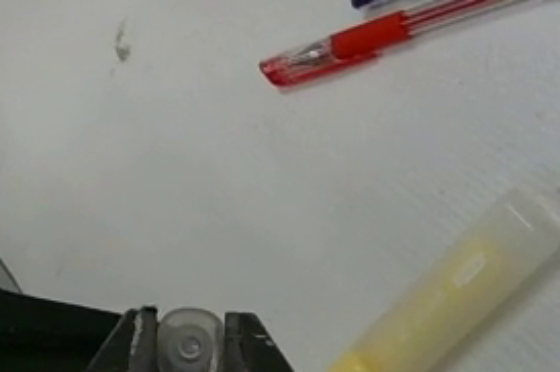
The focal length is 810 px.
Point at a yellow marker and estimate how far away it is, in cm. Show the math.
Position in the image: (518, 236)
Edges: (415, 284), (464, 334)
Size in the image = √((464 - 415)² + (334 - 284)²) = 70 px
Physical size ≈ 2.1 cm
Distance from the camera = focal length · physical size / size in the image = 810 · 2.1 / 70 = 24.3 cm
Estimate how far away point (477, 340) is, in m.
0.253
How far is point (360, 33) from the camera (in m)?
0.296
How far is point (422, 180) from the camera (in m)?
0.277
